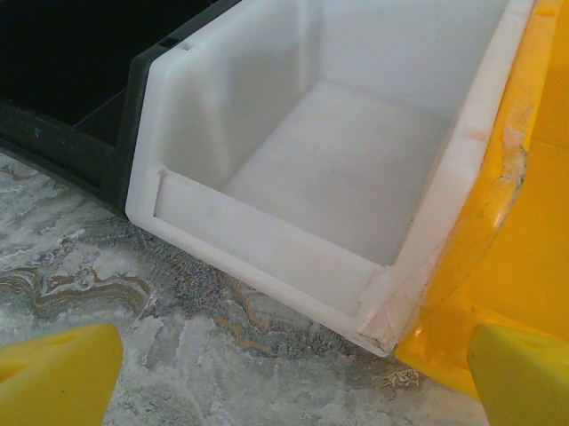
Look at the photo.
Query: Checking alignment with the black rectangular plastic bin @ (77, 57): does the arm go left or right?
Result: In this image, the black rectangular plastic bin @ (77, 57) sits on the gripper's left.
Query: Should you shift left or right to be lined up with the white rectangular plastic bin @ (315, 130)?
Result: With the gripper as reference, the white rectangular plastic bin @ (315, 130) sits to the right.
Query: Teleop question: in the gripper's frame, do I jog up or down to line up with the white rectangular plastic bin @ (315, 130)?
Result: For pointing at the white rectangular plastic bin @ (315, 130), the required vertical shift in the end effector's frame is up.
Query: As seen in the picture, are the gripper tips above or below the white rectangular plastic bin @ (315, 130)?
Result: The gripper tips appear below the white rectangular plastic bin @ (315, 130) in the picture.
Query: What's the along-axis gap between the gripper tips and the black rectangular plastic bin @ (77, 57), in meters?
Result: Along the tool axis, the black rectangular plastic bin @ (77, 57) sits beyond the tool tip by 0.170 meters.
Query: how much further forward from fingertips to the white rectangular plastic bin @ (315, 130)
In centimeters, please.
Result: The fingertips would draw level with the white rectangular plastic bin @ (315, 130) after a forward move of 15.9 centimeters.
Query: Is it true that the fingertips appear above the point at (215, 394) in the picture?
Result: Yes.
